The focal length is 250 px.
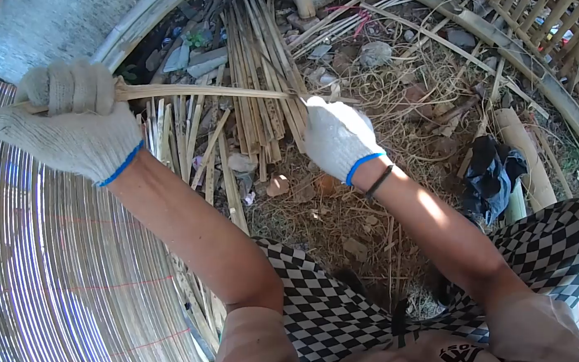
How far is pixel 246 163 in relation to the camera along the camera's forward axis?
2.596 feet

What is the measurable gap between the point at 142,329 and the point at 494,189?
986 millimetres

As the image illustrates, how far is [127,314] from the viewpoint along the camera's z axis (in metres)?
0.518

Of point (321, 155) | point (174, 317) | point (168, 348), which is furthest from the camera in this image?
point (174, 317)

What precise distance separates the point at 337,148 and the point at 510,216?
56.1cm

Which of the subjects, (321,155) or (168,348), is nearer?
(321,155)

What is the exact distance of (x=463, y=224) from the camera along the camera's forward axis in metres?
0.260

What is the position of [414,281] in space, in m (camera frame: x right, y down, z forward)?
(0.337, 0.271, 0.590)

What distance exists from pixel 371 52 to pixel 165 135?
761 mm

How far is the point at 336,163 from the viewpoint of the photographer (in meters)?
0.308

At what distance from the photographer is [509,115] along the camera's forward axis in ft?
1.608

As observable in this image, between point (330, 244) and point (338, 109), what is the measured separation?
1.518ft

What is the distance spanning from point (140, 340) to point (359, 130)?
73.6cm

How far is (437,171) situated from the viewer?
61.4 centimetres

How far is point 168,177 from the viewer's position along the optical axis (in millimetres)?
222

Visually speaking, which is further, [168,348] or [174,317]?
[174,317]

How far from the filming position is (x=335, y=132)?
313 millimetres

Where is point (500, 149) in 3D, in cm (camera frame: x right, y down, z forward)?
(46.5, -8.1, 41.7)

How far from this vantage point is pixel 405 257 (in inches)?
24.23

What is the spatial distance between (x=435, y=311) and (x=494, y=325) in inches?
18.75

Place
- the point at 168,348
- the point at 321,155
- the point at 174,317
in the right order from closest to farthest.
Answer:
the point at 321,155 < the point at 168,348 < the point at 174,317

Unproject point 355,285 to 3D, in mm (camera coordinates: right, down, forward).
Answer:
(180, 291, 651)
